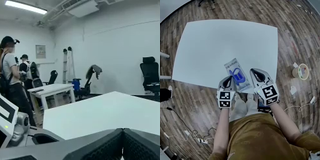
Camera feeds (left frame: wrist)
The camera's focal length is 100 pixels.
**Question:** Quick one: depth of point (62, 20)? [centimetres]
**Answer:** About 381.3 centimetres.

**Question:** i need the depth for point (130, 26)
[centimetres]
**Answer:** About 215.1 centimetres.

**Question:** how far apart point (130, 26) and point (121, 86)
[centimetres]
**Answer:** About 172.9 centimetres.

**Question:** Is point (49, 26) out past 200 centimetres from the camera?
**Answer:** Yep.

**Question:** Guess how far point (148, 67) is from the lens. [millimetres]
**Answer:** About 1870 millimetres.

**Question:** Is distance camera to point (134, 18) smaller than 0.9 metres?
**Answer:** Nope.

